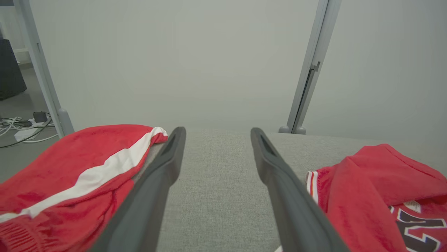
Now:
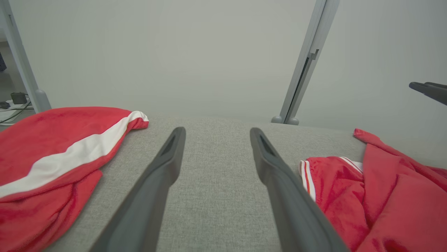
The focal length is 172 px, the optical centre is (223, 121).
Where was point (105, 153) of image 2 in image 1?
[135, 164]
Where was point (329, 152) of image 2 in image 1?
[334, 158]
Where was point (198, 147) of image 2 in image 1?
[213, 157]
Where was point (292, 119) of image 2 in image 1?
[299, 128]
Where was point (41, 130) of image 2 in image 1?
[79, 146]
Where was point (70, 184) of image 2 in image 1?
[110, 192]
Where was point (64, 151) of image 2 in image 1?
[102, 164]
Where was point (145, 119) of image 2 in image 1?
[164, 133]
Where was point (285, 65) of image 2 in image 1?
[289, 77]
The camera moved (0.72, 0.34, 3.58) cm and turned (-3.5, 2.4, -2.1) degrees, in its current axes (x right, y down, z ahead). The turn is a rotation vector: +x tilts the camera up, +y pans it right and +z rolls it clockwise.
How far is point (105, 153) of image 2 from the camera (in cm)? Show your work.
Match in image 1: (135, 164)
Lens distortion: small
Corrected for the turn = (135, 164) rotated by (3.5, -2.4, 2.1) degrees = (126, 150)
Parallax in x = 126 - 105 = 21 px
Pixels from centre = 126 - 223 = -97 px
Depth = (focal length * move right - pixels from centre * move ahead) / parallax = (172 * 0.72 - (-97) * 3.58) / 21 = (123.84 - (-347.26)) / 21 = 471.1 / 21 = 22.4 cm
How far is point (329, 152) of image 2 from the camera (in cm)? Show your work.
Match in image 1: (334, 158)
Lens distortion: small
Corrected for the turn = (334, 158) rotated by (3.5, -2.4, 2.1) degrees = (322, 150)
Parallax in x = 322 - 329 = -7 px, too small to triangulate
Depth by eye ≈ 30.1 cm
